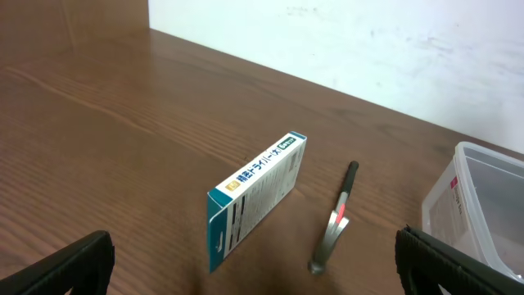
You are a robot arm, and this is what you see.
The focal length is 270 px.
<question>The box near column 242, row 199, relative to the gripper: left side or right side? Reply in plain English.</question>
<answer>Left!</answer>
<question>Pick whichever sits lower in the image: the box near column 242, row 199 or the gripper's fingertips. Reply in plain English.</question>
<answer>In the image, the gripper's fingertips appear lower than the box near column 242, row 199.</answer>
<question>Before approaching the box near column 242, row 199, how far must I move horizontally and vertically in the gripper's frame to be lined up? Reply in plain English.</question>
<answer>Go 0.017m to the left and 0.063m down.</answer>
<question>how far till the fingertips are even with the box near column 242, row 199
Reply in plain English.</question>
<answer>Estimated 0.109m.</answer>
